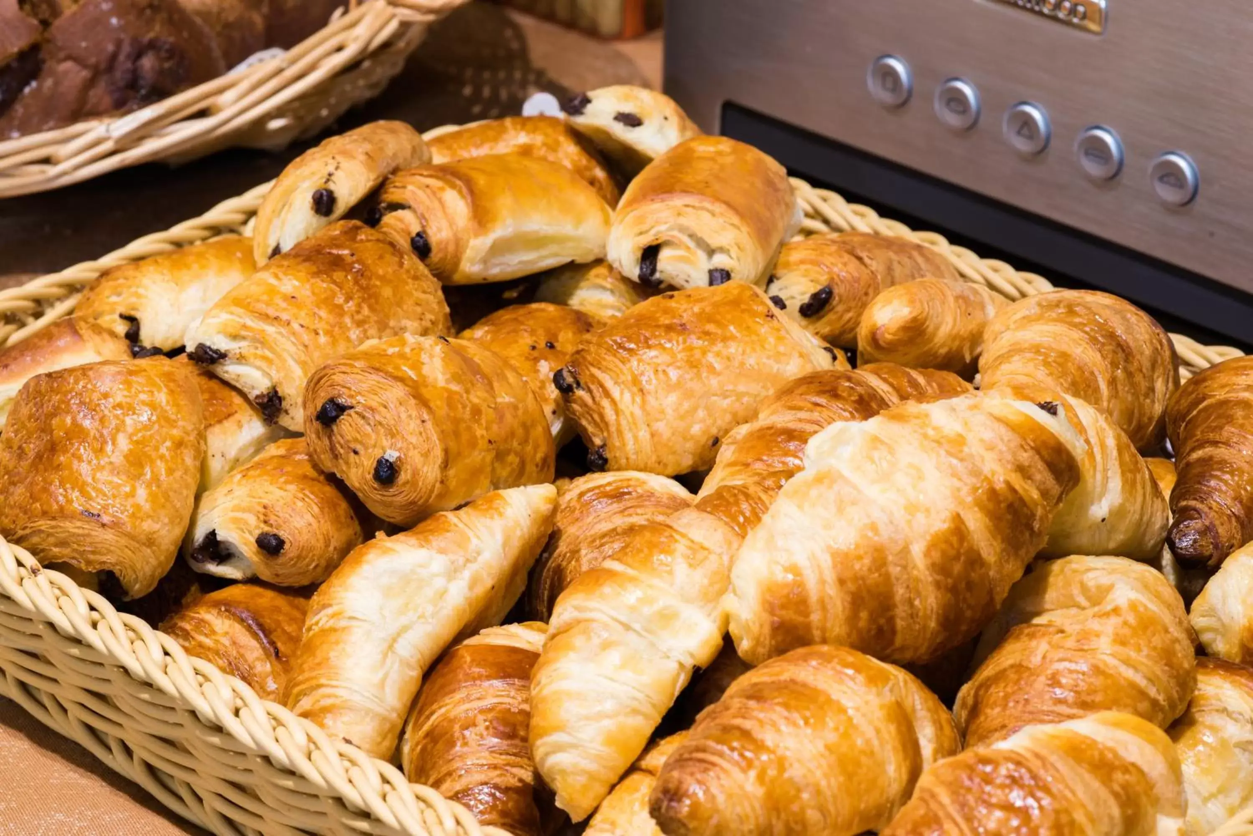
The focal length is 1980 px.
**Question:** I'd like the real length of the croissant near x=902, y=530, please.
**Answer:** ~11.5 centimeters

**Question:** How broad is the croissant near x=902, y=530?
**Answer:** ~7.3 centimeters

**Question:** For this image, determine the depth of the croissant near x=902, y=530.
**Answer:** ~57.1 centimeters

